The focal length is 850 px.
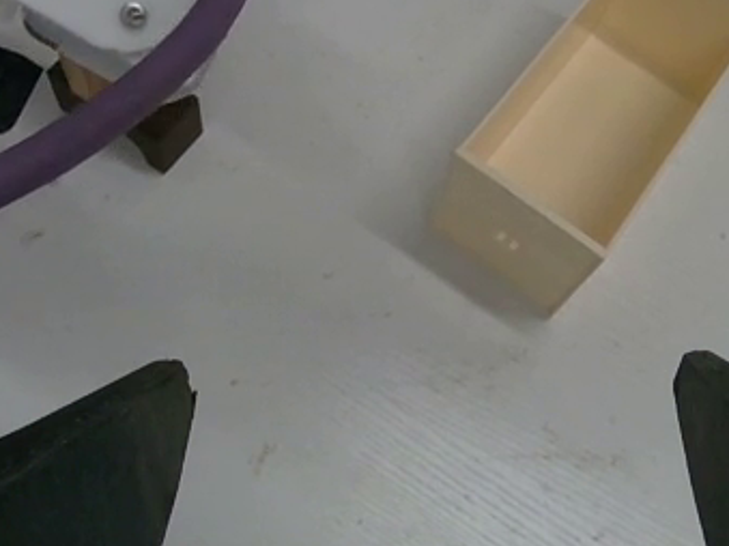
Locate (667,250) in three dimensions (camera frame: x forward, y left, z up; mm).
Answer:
(413, -152, 11)

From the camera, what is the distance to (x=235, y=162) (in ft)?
1.336

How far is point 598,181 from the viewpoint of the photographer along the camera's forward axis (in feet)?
1.375

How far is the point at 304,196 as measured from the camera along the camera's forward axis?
0.404m

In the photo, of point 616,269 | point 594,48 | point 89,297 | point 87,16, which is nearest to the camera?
point 87,16

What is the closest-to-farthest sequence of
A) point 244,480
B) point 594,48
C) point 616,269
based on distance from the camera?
point 244,480 → point 616,269 → point 594,48

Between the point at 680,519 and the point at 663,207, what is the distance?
15.5 centimetres

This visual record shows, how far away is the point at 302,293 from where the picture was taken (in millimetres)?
386

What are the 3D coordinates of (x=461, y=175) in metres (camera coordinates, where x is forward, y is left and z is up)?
(0.346, -0.040, 0.040)

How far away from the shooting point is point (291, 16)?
44.2cm

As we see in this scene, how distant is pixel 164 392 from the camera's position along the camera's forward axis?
0.460 ft

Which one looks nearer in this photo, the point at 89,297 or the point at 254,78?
the point at 89,297

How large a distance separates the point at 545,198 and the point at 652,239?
0.193ft

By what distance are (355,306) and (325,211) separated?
4.9 centimetres

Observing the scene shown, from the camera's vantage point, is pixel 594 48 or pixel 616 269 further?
pixel 594 48

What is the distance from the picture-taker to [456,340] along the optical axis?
0.384m

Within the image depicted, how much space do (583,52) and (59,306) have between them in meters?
0.290

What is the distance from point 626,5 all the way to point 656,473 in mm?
237

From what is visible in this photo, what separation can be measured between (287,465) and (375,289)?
0.087 m

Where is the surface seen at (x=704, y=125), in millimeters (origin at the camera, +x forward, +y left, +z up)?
(444, -185, 80)

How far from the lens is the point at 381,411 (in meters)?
0.369

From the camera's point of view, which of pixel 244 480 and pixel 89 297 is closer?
pixel 244 480

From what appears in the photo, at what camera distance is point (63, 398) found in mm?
359
